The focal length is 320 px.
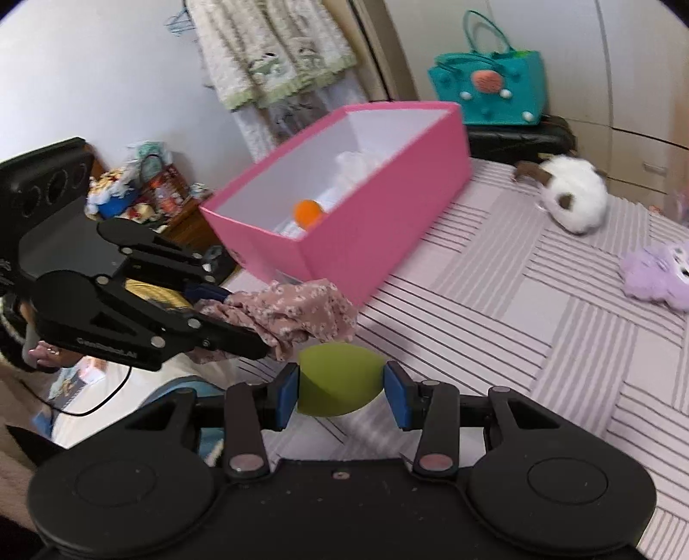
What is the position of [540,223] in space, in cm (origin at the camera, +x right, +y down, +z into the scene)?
(22.2, -8.3, 30.0)

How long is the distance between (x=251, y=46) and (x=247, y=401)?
4.029 ft

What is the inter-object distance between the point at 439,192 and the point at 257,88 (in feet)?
3.142

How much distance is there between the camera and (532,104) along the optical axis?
2.054 ft

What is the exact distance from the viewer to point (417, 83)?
959 mm

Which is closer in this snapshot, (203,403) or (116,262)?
(203,403)

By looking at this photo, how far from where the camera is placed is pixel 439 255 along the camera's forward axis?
324 millimetres

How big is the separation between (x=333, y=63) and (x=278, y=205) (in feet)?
3.214

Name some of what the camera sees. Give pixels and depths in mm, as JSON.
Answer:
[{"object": "box", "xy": [379, 224], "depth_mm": 290}, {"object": "green sponge", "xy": [338, 379], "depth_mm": 139}]

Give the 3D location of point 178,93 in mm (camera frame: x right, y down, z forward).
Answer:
(-818, -1041, 1235)

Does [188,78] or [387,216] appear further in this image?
[188,78]

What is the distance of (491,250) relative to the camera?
30.3 centimetres

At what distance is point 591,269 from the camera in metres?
0.240

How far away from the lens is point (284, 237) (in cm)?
23.3

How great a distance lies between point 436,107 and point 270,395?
1.304ft

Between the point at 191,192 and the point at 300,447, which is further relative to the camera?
the point at 191,192

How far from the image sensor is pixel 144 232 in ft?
0.683

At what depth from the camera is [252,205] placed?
1.343 ft
